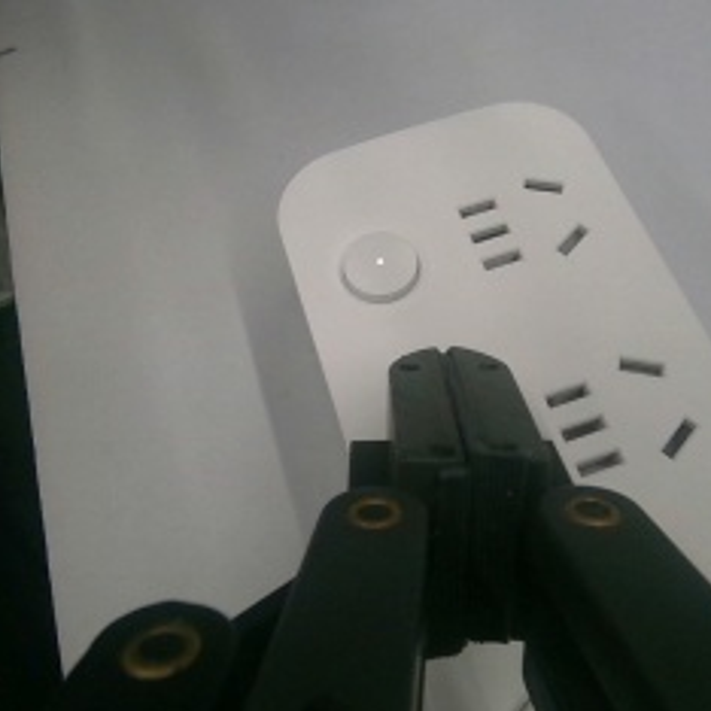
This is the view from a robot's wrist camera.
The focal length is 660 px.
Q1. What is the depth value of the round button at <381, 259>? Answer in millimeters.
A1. about 126 mm

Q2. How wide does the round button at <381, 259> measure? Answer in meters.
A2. about 0.014 m

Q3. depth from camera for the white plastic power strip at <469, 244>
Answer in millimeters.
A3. about 129 mm

